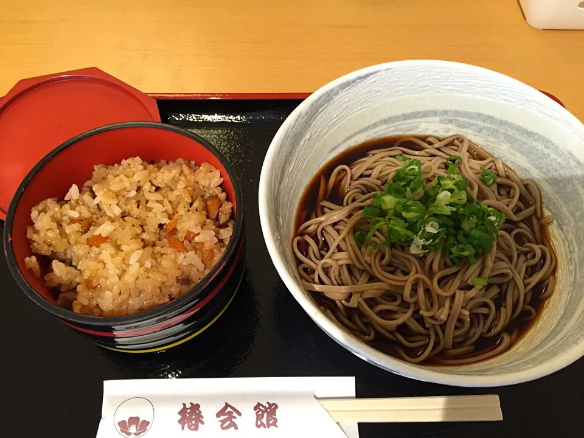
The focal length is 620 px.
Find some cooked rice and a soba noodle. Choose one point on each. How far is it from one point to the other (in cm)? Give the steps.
Cooked rice: at (131, 235), depth ~ 33.1 cm
Soba noodle: at (427, 279), depth ~ 32.8 cm
Gap across the image ~ 16.1 cm
Depth gap = 33.1 - 32.8 = 0.3 cm
Distance = sqrt(gap across the image**2 + depth gap**2) = sqrt(16.1**2 + 0.3**2) = 16.1 cm
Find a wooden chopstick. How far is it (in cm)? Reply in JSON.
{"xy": [414, 409], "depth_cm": 31.8}
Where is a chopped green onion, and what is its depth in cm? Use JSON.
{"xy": [431, 214], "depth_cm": 31.9}
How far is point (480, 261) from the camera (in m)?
0.33
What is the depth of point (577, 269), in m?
0.33
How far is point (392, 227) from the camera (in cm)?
32.1
